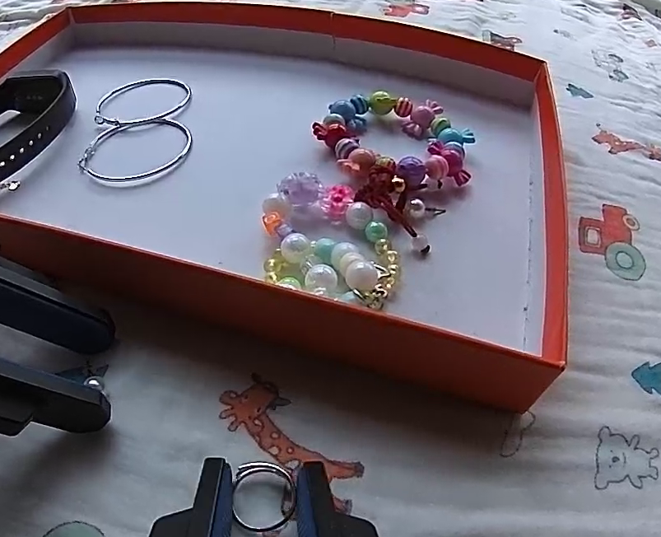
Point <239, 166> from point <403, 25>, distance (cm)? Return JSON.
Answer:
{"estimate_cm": 12.7}
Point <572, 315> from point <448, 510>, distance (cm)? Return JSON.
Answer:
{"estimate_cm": 8.8}
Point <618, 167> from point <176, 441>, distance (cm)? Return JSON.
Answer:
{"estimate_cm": 24.7}
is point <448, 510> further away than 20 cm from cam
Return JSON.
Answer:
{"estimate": false}
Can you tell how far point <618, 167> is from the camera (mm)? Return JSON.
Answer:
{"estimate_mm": 236}
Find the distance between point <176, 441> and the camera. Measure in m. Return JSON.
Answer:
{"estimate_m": 0.132}
